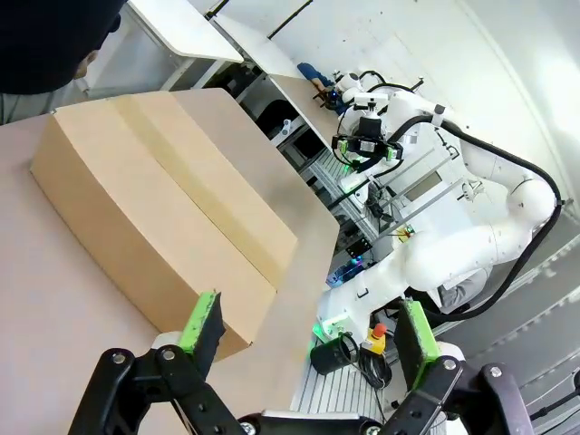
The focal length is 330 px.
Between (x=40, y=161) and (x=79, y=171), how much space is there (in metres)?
0.081

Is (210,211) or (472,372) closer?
(472,372)

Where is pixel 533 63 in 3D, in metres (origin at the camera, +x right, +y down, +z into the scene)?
(2.174, -1.416, 2.111)

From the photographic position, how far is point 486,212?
290.0 cm

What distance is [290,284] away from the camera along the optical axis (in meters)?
0.664

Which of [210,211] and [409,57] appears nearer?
[210,211]

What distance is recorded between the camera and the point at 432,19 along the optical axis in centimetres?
245.4

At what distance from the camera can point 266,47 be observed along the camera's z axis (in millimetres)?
2133

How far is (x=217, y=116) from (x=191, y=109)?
9.8 centimetres

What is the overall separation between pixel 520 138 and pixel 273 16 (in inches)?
104.91

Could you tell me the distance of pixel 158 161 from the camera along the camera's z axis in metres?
0.396

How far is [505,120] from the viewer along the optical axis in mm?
2612

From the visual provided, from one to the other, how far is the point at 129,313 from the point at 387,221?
1949 millimetres

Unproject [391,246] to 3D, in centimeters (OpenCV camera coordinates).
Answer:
(61.9, 14.7, 195.7)

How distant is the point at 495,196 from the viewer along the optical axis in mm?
2818

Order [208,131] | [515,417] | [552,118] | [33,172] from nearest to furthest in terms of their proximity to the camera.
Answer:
[515,417]
[33,172]
[208,131]
[552,118]

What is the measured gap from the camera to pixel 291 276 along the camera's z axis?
0.678 m

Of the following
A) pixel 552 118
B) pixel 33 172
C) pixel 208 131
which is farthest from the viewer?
pixel 552 118

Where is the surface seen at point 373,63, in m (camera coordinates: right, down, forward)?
(0.784, -1.486, 2.777)

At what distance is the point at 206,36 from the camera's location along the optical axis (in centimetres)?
121.2

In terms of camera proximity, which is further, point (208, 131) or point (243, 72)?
point (243, 72)

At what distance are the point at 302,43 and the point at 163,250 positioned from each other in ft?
10.131

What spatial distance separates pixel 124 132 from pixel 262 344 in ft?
1.232
